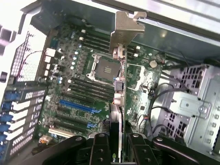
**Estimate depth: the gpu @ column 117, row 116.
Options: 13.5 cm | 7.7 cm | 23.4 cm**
13.5 cm

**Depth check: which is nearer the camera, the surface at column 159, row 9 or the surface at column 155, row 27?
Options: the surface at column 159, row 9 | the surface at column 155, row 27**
the surface at column 155, row 27

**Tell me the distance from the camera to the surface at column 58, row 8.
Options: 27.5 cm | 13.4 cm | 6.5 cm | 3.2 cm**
27.5 cm

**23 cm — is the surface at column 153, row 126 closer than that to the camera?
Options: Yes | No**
No

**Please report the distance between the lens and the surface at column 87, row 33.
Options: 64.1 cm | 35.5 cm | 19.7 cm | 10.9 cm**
35.5 cm

